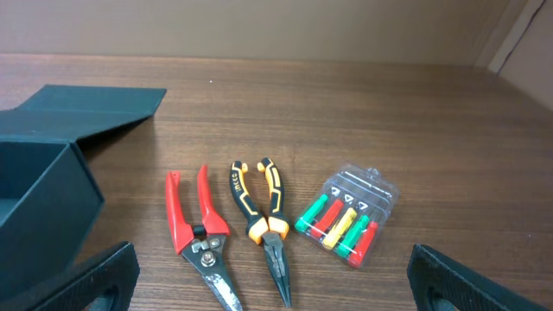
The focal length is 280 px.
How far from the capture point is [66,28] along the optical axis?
53.0 centimetres

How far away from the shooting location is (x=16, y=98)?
0.43 m

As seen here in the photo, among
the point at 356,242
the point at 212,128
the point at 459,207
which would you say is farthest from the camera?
the point at 212,128

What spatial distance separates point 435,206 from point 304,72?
1.127 feet

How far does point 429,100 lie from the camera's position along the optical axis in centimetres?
49.5

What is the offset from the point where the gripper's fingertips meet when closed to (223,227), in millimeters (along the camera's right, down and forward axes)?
(-47, 34, 167)

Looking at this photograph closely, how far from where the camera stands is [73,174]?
243 mm

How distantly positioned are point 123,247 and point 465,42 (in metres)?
0.72

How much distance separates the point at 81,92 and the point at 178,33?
8.18 inches

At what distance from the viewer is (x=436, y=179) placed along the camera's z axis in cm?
34.7

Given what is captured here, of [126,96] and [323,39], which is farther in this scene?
[323,39]

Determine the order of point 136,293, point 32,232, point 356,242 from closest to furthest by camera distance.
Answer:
1. point 32,232
2. point 136,293
3. point 356,242

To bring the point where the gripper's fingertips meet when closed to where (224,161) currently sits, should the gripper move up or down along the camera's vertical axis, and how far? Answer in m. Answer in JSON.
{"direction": "up", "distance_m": 0.027}

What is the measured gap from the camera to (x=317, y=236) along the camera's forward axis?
10.48 inches

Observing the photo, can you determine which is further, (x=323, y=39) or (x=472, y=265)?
(x=323, y=39)

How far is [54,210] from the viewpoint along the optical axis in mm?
220

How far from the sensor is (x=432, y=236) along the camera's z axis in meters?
0.28

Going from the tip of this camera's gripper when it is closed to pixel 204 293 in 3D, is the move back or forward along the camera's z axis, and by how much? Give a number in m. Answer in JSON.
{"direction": "forward", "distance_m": 0.134}

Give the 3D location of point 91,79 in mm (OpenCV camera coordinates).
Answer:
(-320, -131, 487)

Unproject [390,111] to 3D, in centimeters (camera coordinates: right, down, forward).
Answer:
(19.1, -7.0, 45.9)

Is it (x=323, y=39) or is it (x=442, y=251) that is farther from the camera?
(x=323, y=39)

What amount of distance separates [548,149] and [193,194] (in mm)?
498

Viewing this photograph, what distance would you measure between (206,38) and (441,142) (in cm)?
45.9

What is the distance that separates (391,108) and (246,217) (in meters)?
0.33

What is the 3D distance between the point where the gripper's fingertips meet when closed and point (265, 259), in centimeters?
17.2

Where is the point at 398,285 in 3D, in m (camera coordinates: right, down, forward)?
(0.109, 0.115, 0.244)

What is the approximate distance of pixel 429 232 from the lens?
0.941ft
